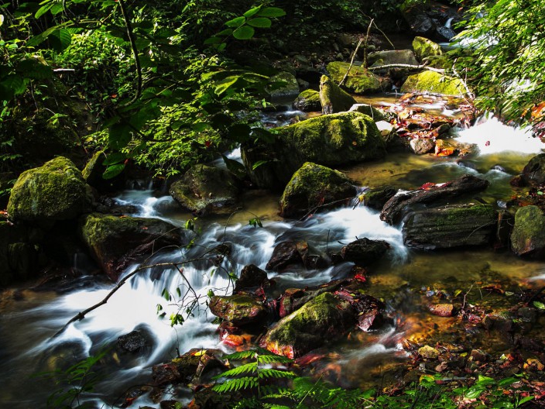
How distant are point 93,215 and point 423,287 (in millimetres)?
5047

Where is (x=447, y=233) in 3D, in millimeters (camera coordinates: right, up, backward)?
(2437, -405, -5913)

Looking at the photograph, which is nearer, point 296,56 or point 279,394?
point 279,394

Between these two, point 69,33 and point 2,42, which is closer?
point 69,33

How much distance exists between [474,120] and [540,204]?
4.23m

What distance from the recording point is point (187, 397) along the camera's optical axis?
411cm

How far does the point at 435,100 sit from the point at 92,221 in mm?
9689

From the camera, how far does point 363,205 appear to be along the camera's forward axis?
7.20 m

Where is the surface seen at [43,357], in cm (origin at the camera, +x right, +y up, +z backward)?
(-267, -179, -527)

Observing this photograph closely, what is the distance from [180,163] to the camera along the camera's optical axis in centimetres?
829

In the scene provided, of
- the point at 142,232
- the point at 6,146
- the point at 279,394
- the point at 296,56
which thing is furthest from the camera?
the point at 296,56

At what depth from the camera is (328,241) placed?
6.56 metres

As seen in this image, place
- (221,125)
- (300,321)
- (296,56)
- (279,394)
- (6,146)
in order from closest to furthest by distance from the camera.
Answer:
(221,125) < (279,394) < (300,321) < (6,146) < (296,56)

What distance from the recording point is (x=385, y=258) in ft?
19.6

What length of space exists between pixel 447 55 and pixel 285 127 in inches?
167

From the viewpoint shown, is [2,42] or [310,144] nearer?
[2,42]

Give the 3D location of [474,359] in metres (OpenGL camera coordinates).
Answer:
(1.83, -1.41, -3.82)

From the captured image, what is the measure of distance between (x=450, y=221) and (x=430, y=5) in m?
18.0

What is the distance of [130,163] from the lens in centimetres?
879

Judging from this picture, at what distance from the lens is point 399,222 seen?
6.59 m

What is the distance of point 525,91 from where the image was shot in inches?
214

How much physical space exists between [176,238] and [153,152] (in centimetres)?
156

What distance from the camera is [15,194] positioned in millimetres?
6792
